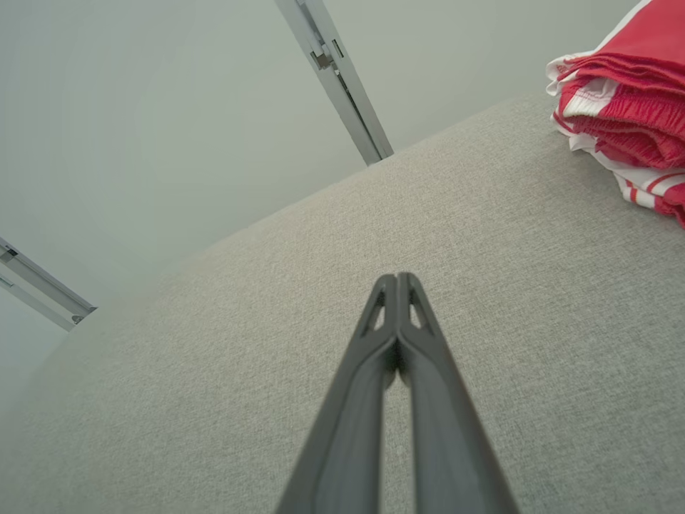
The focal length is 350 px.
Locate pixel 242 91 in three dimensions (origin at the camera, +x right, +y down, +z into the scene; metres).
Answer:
(-0.209, -0.350, 0.771)

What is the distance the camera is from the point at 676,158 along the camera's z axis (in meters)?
0.169

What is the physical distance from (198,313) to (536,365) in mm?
342

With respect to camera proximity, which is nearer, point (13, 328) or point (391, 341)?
point (391, 341)

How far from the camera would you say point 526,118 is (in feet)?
1.183

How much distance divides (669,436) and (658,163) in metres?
0.147

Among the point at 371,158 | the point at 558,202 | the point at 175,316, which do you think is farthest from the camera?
the point at 371,158

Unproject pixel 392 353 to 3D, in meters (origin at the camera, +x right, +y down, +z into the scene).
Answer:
(0.011, 0.022, 0.078)

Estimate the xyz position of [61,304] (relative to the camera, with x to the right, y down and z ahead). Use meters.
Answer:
(-0.811, 0.138, 1.096)

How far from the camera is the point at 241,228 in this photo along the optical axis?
976 millimetres

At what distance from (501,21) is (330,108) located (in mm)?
383

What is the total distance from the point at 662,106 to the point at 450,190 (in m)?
0.175

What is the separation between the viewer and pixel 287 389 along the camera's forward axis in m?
0.257

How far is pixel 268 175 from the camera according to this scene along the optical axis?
2.902ft

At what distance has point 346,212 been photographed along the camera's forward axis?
0.401 m

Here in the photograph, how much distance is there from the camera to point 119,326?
1.663ft

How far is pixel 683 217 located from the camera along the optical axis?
0.593 ft

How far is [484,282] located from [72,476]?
1.267ft

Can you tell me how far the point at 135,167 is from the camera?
2.928 ft

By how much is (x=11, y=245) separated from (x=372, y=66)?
1.095 meters

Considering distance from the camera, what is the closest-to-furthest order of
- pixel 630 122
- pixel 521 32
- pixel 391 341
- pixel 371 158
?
pixel 391 341, pixel 630 122, pixel 521 32, pixel 371 158

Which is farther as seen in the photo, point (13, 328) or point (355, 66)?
point (13, 328)
